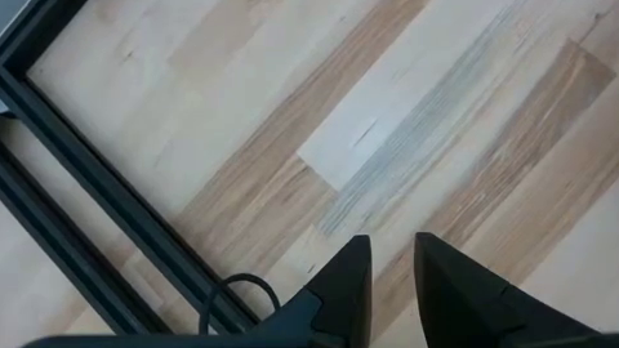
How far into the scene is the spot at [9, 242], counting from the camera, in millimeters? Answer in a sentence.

It's roughly 365 mm from the lens.

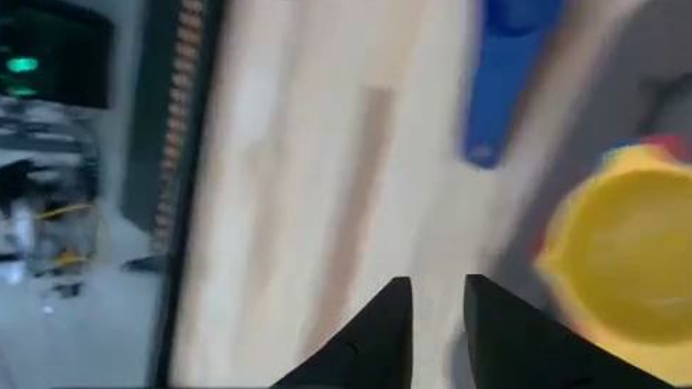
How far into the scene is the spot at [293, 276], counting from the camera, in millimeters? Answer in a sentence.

It's roughly 413 mm from the lens.

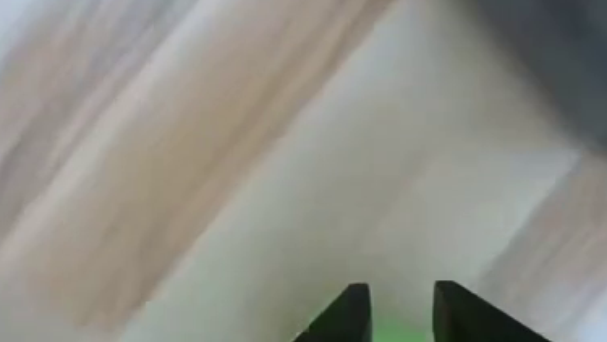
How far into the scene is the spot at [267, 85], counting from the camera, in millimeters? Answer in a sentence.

It's roughly 167 mm from the lens.

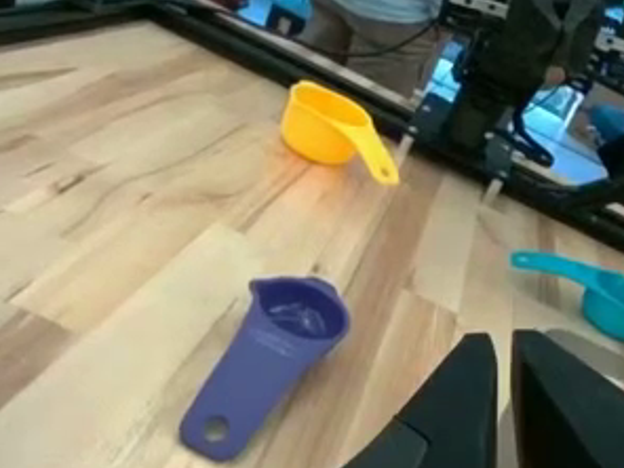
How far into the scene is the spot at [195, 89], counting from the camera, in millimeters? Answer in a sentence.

It's roughly 657 mm from the lens.

